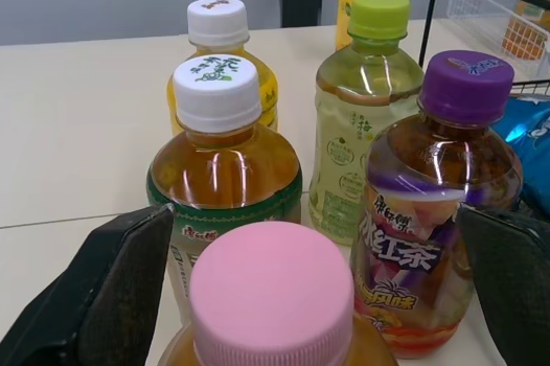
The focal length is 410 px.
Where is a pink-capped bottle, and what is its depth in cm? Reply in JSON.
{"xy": [275, 351], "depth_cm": 6.7}
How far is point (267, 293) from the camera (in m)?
0.07
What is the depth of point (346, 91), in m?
0.22
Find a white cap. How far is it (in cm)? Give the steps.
Position in the image: (218, 97)
Edge pixels: (175, 97), (259, 89)
Apparent size = sqrt((259 - 175)^2 + (97 - 89)^2) = 84 px
Real size ≈ 3.1 cm
Distance = focal length * real size / apparent size = 410 * 3.1 / 84 = 15.1 cm
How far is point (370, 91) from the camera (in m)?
0.22
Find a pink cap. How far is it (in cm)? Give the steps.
Position in the image: (271, 289)
Edge pixels: (191, 313), (351, 313)
Apparent size = 351 - 191 = 160 px
Real size ≈ 2.8 cm
Distance = focal length * real size / apparent size = 410 * 2.8 / 160 = 7.2 cm
